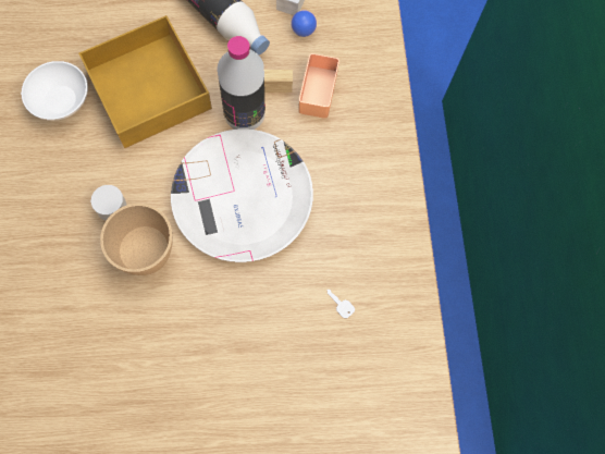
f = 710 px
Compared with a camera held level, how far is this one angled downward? about 71°
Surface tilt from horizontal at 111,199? about 0°
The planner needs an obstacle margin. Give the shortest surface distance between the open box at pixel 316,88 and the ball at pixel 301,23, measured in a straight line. about 2 inches
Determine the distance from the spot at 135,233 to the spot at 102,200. about 3 inches
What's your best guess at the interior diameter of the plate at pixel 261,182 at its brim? about 8 inches
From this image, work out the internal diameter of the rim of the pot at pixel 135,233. about 4 inches
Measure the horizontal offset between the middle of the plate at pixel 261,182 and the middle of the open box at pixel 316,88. about 9 inches
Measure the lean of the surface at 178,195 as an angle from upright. about 61°
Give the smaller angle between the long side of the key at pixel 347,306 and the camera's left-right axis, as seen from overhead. about 48°
